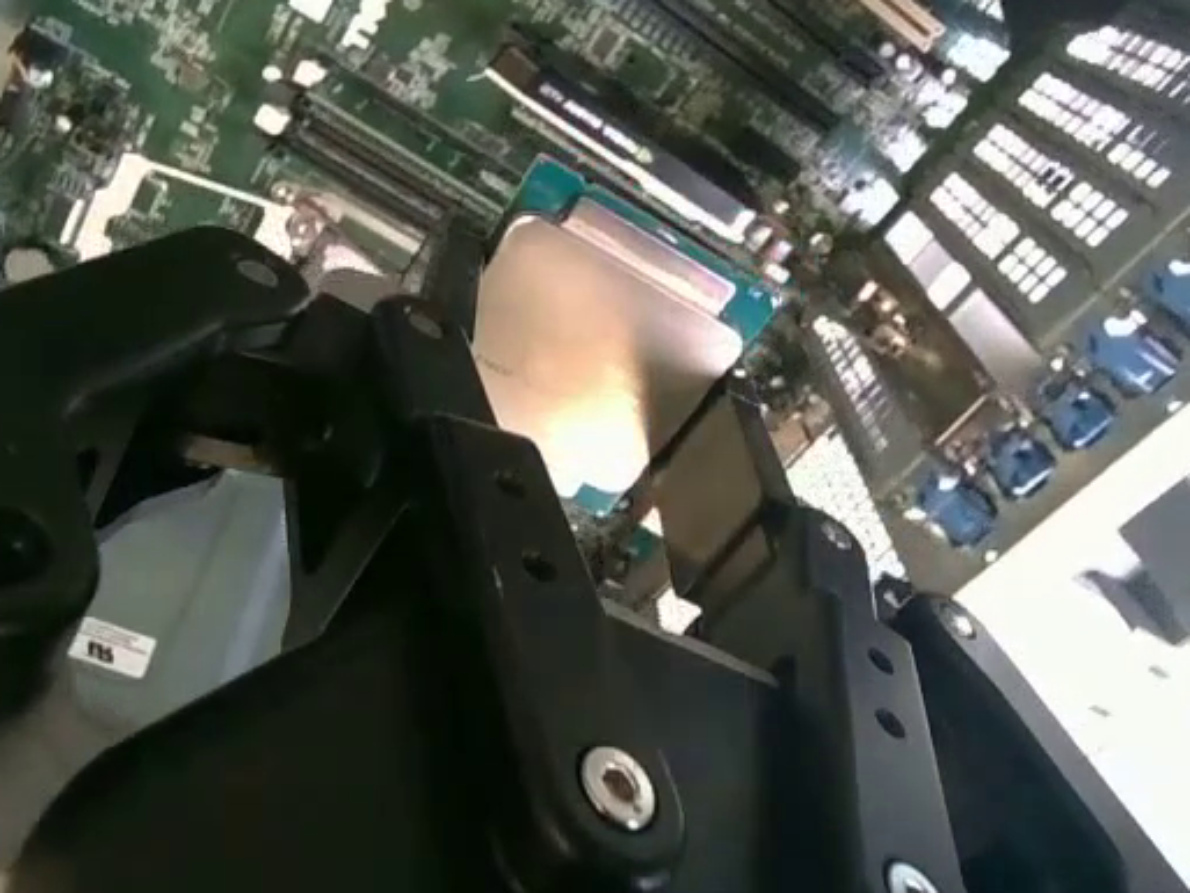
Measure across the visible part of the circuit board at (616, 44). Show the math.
Physical size: about 31.5 cm
Edge pixels: (19, 44), (966, 44)
Size in the image = 966 - 19 = 947 px
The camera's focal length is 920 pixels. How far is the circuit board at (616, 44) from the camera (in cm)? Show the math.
Depth = focal length * physical size / size in the image = 920 * 31.5 / 947 = 30.6 cm
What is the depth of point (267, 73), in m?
0.304
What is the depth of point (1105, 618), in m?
0.490
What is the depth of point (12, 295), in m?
0.083
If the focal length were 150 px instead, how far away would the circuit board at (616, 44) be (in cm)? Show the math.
Depth = focal length * physical size / size in the image = 150 * 31.5 / 947 = 5.0 cm
